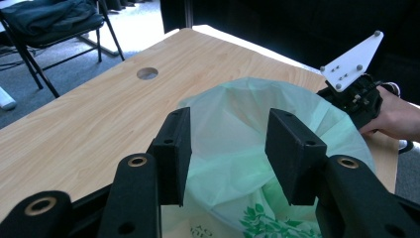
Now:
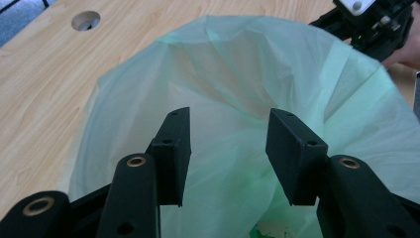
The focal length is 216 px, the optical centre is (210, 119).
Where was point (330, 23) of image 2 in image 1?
[326, 95]
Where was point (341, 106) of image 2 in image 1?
[323, 133]
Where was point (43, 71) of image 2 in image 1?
[111, 102]
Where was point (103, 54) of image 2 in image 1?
[157, 96]
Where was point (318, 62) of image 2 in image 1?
[311, 108]
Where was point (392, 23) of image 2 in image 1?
[364, 99]
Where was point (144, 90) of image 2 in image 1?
[210, 109]
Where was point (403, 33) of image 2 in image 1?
[375, 107]
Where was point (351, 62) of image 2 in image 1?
[330, 111]
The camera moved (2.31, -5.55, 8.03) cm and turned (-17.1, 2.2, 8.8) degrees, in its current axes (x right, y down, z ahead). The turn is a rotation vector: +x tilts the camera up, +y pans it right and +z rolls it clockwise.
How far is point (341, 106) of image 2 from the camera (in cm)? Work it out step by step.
Same point in image 1: (323, 133)
Lens distortion: small
Corrected for the turn = (323, 133) rotated by (17.1, -2.2, -8.8) degrees = (312, 51)
Shift in y = 51 − 106 = -55 px
Pixels from centre = 51 − 119 = -68 px
Depth = (focal length × move down − pixels from centre × move ahead) / shift = (216 × (-5.55) − (-68) × 8.03) / (-55) = (-1198.8 − (-546.04)) / (-55) = -652.76 / (-55) = 11.9 cm
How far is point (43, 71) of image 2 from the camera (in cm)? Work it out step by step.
Same point in image 1: (111, 102)
Lens distortion: small
Corrected for the turn = (111, 102) rotated by (17.1, -2.2, -8.8) degrees = (88, 51)
Shift in x = 88 − 43 = 45 px
Pixels from centre = 88 − 210 = -122 px
Depth = (focal length × move right − pixels from centre × move ahead) / shift = (216 × 2.31 − (-122) × 8.03) / 45 = (498.96 − (-979.66)) / 45 = 1478.62 / 45 = 32.9 cm
